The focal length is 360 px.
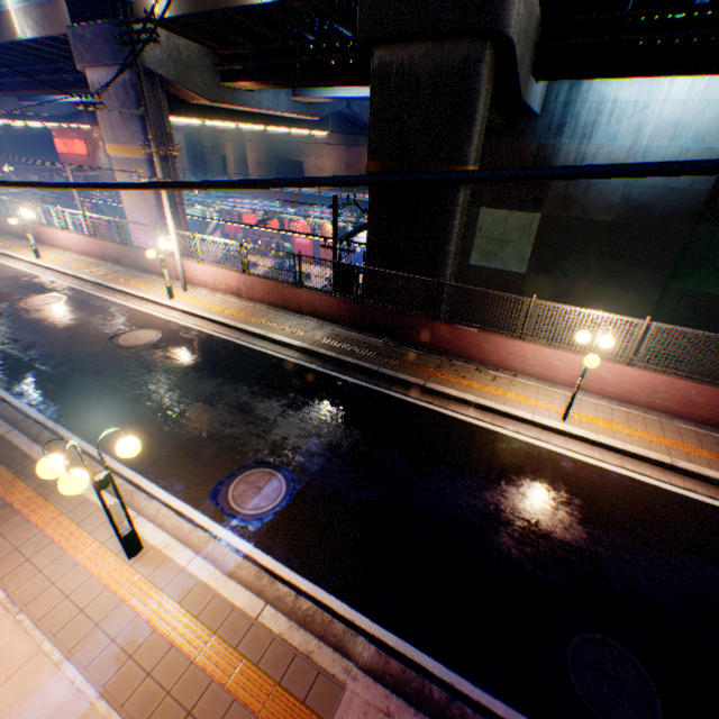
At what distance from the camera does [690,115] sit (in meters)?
14.1

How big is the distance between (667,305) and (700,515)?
1653cm

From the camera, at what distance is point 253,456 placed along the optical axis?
752cm

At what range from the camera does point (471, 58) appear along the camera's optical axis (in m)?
9.08

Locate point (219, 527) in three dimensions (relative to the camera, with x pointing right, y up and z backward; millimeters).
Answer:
(-2377, -2854, -6109)

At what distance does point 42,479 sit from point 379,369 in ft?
25.0

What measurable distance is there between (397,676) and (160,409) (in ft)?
24.0

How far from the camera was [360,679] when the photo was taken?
4270 millimetres

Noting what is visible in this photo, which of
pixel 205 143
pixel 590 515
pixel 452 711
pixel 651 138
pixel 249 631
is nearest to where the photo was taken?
pixel 452 711

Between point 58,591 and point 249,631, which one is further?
point 58,591

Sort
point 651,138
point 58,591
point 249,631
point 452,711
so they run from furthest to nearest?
point 651,138, point 58,591, point 249,631, point 452,711

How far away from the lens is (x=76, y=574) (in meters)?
5.16

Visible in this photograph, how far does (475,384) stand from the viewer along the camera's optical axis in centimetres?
981

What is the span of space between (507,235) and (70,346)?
1952cm

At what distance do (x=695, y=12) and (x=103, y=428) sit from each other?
59.5ft

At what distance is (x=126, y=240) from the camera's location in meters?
16.8

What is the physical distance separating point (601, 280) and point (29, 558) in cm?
2213

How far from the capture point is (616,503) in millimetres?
6855

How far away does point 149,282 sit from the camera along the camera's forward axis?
51.8 ft

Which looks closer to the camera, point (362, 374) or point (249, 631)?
point (249, 631)

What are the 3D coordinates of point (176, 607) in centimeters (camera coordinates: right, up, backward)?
(-246, -333, -484)

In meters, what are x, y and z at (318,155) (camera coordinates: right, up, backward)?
(-6.45, 32.08, -56.56)

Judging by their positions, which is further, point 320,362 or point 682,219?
point 682,219
